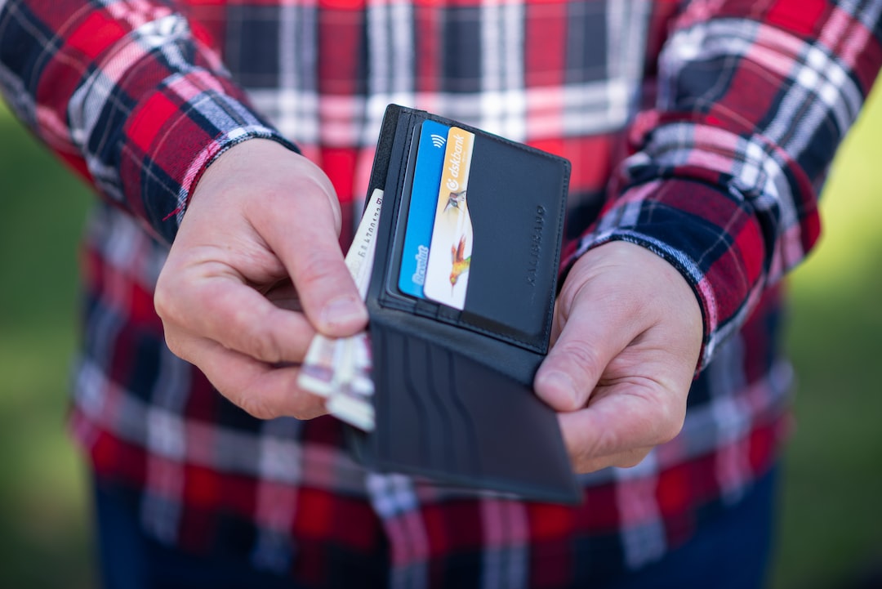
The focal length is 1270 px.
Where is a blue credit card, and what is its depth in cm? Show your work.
Location: (422, 207)
Endpoints: (410, 293), (434, 122)
Size in pixels = √((434 − 410)² + (293 − 122)²) = 173 px
True size ≈ 8.3 cm
Depth = focal length × true size ÷ size in pixels = 1270 × 8.3 ÷ 173 = 60.9 cm
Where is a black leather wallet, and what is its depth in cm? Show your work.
Location: (473, 345)
Endpoints: (465, 126), (469, 486)
Size in pixels = √((469 − 465)² + (486 − 126)²) = 360 px
True size ≈ 16.6 cm
Depth = focal length × true size ÷ size in pixels = 1270 × 16.6 ÷ 360 = 58.6 cm
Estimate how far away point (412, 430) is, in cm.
54.1
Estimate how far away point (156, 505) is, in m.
0.768
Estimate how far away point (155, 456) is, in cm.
76.2
